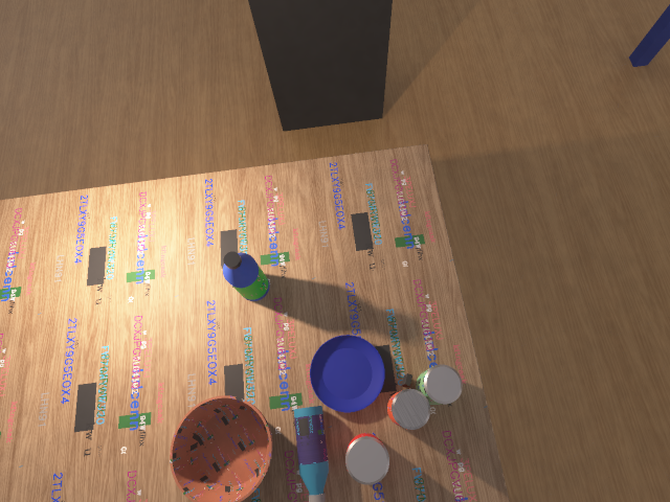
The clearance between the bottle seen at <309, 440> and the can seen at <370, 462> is 3.5 centimetres.
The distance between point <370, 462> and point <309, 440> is 12.5 centimetres.
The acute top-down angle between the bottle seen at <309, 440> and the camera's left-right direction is 83 deg.
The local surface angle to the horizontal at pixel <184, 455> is 75 deg.
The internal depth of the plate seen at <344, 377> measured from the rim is 1.7 centimetres.
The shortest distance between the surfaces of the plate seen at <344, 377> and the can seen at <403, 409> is 2.2 centimetres.
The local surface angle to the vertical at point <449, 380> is 90 deg.
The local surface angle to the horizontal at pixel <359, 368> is 0 deg.
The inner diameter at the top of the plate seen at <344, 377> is 14.6 centimetres.
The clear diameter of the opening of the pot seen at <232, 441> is 17.4 centimetres.
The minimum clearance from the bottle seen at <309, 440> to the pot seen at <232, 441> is 4.4 centimetres.
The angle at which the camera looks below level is 70 deg.
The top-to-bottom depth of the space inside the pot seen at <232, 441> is 7.5 centimetres.
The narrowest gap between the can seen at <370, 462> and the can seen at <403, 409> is 4.1 centimetres.
